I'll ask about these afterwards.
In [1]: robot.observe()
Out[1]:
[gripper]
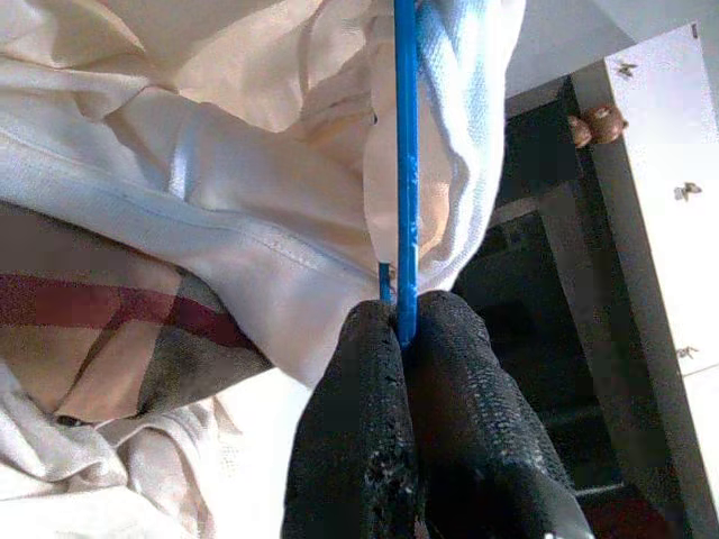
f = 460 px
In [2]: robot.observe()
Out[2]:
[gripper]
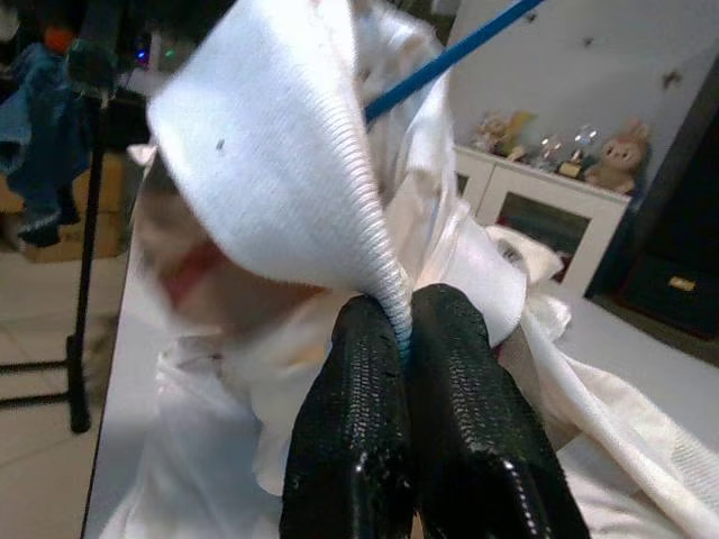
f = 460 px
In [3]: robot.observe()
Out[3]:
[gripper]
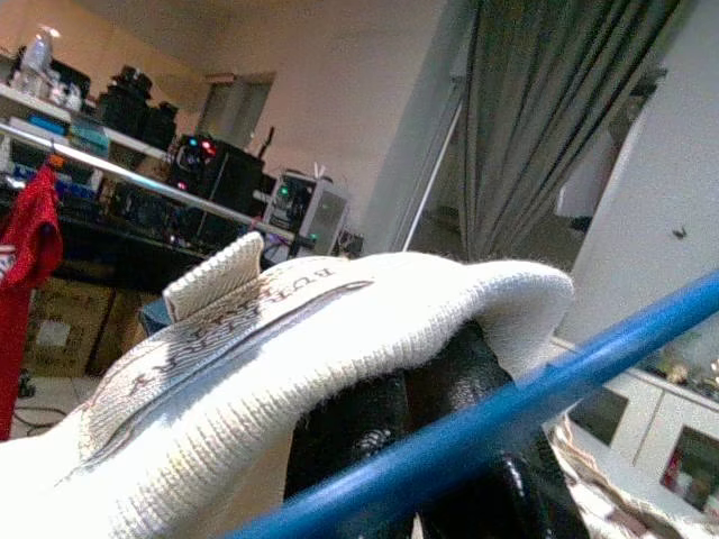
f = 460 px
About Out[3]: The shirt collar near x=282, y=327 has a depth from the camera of 7cm.
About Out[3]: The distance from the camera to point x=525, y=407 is 6cm.
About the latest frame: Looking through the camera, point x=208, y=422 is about 6cm away.
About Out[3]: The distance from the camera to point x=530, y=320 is 8cm.
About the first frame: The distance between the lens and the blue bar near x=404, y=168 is 8cm.
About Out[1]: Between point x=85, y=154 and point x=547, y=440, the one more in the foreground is point x=547, y=440.
